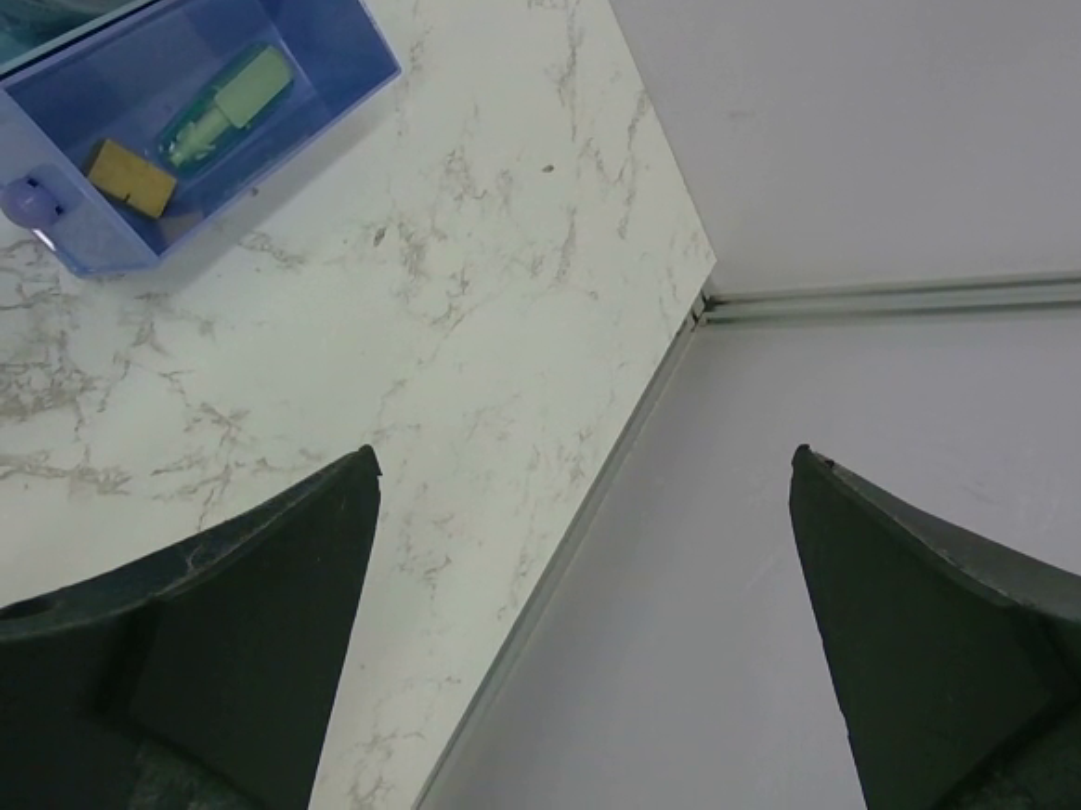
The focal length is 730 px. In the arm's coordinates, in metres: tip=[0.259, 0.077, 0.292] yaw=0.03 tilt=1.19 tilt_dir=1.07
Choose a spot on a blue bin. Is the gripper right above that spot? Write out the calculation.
Blue bin: at (117, 86)
Spot straight below the gripper: (88, 438)
Gap right in the image ≈ 0.004 m
Gap up in the image ≈ 0.161 m
Image right, in the arm's axes = (cos(yaw), sin(yaw)) = (cos(0.03), sin(0.03)) = (1.000, 0.030)
Image up, in the arm's axes = (-sin(yaw), cos(yaw)) = (-0.030, 1.000)
Move = gap right · image right + gap up · image up = 0.004 · (1.000, 0.030) + 0.161 · (-0.030, 1.000) = (-0.001, 0.161) m
New position = tip + move = (0.259, 0.077) + (-0.001, 0.161) = (0.258, 0.238) m
Distance to move = √((-0.001)² + 0.161²) = 0.161 m
Lined up (within 0.02 m)? 0.161 ≥ 0.02, so no
